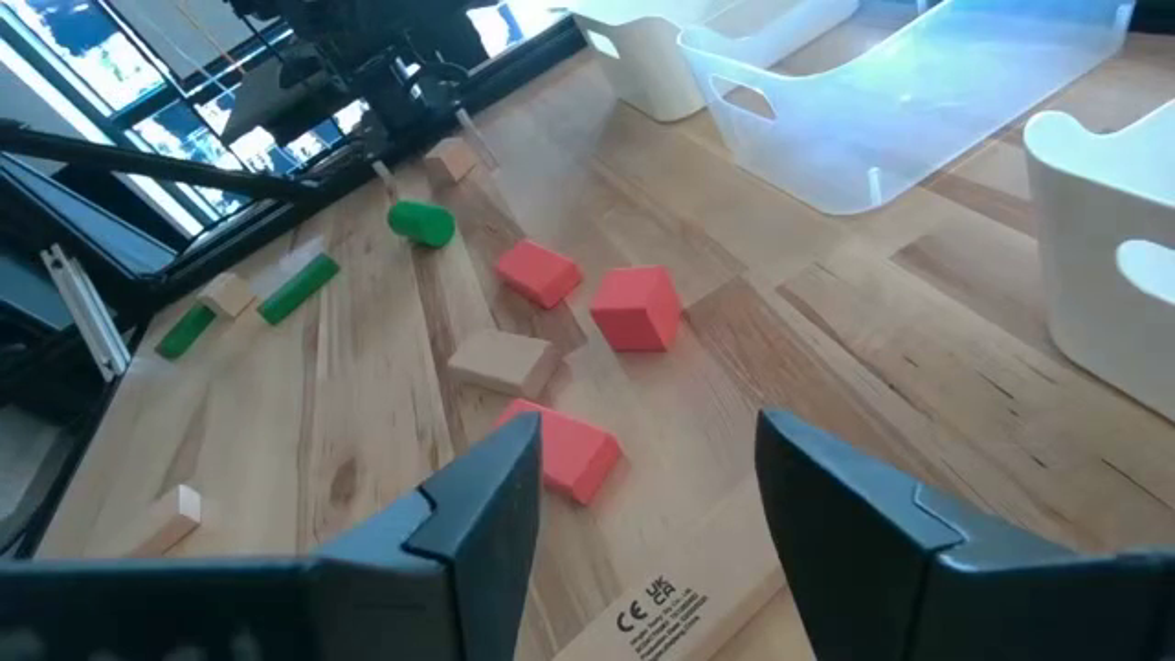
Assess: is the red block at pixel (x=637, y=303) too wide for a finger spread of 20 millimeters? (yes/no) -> yes
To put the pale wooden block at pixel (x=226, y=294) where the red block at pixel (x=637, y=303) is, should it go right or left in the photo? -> right
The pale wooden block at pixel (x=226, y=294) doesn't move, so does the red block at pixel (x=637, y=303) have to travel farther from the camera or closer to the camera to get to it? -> farther
